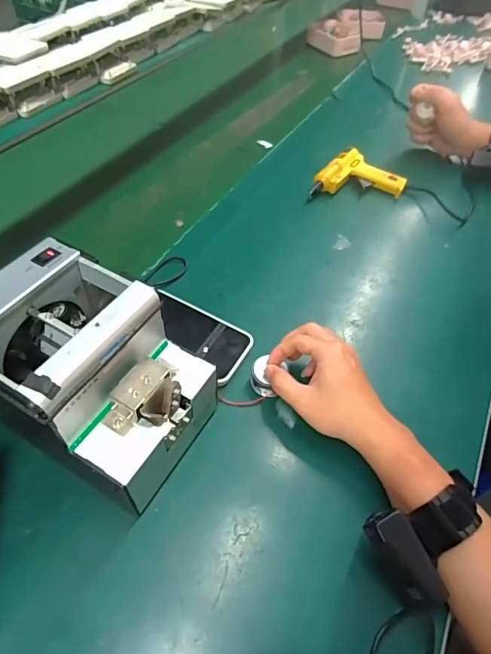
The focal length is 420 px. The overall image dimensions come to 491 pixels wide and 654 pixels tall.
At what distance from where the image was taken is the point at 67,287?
1.217ft

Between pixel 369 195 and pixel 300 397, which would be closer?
pixel 300 397

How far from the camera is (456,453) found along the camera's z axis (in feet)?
1.416

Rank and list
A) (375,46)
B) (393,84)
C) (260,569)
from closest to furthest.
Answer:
(260,569), (393,84), (375,46)

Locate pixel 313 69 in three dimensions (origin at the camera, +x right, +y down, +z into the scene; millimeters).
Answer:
(169, -642, 1044)

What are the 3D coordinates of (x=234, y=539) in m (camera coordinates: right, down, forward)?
(-0.010, 0.187, 0.373)

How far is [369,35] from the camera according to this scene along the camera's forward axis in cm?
116.5

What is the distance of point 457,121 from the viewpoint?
703mm

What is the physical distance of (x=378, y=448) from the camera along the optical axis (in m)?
0.367

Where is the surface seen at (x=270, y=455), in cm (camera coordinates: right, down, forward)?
(2.5, 12.6, 41.4)

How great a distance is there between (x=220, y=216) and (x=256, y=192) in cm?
8.3

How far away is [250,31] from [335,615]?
4.490ft

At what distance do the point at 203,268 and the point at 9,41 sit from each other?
0.804 m

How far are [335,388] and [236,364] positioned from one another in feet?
0.408

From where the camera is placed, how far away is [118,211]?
63.7 cm

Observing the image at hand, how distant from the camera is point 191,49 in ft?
3.480

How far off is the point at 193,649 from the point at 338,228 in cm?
54.0

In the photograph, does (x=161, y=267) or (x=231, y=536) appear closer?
(x=231, y=536)

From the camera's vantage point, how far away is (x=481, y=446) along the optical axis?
1.411ft

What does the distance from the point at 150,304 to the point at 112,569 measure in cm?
21.8

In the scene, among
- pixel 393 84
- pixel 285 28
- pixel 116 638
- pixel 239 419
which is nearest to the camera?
pixel 116 638

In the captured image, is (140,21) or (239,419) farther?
(140,21)

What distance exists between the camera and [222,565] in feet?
1.182
